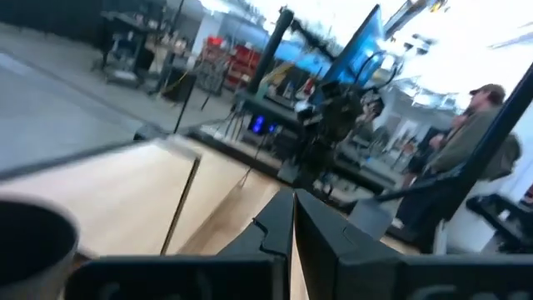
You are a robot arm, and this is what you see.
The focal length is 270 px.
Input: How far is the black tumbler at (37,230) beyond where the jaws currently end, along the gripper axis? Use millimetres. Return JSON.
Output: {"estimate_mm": 46}
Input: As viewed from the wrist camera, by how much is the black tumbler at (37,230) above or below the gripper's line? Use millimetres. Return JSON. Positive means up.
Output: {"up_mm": -50}
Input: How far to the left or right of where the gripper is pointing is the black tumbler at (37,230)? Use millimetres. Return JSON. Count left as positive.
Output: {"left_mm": 158}
